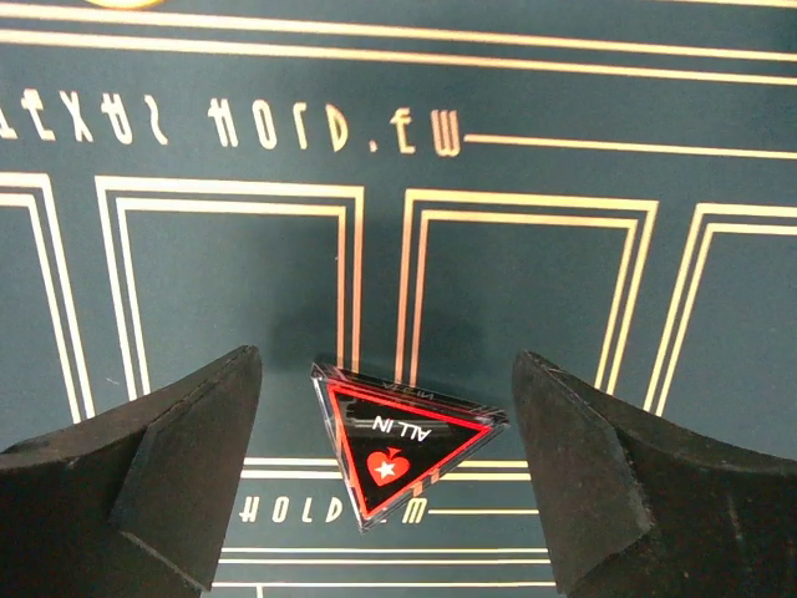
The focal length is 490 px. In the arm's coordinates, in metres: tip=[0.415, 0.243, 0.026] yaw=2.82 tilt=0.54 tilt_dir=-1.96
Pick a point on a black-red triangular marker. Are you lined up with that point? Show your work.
Black-red triangular marker: pixel (400, 436)
Spot straight below the gripper: (385, 337)
Offset right in the image ≈ 0.005 m
Offset up in the image ≈ -0.035 m
Image right, in the arm's axes = (cos(yaw), sin(yaw)) = (cos(2.82), sin(2.82)) = (-0.949, 0.316)
Image up, in the arm's axes = (-sin(yaw), cos(yaw)) = (-0.316, -0.949)
Move = offset right × image right + offset up × image up = 0.005 × (-0.949, 0.316) + (-0.035) × (-0.316, -0.949) = (0.006, 0.035) m
Target = tip + move = (0.415, 0.243) + (0.006, 0.035) = (0.421, 0.278) m
Distance to move = √(0.006² + 0.035²) = 0.036 m
Lined up (within 0.02 m)? 0.036 ≥ 0.02, so no
